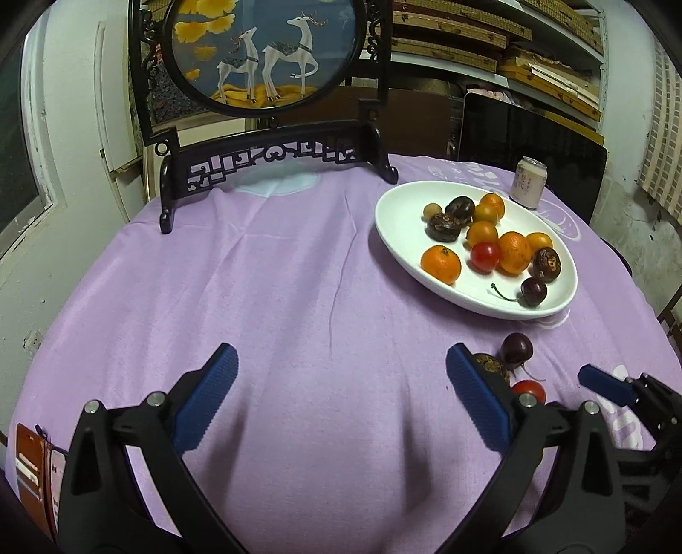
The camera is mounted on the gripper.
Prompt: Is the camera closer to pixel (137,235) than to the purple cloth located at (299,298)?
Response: No.

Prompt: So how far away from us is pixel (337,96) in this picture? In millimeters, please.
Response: 923 mm.

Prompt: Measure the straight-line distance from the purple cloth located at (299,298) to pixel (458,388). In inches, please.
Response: 6.2 in.

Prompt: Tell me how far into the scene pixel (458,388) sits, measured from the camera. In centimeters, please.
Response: 9.7 cm.

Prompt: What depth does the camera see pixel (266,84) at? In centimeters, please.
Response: 30.5 cm.

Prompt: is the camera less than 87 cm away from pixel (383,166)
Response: Yes.

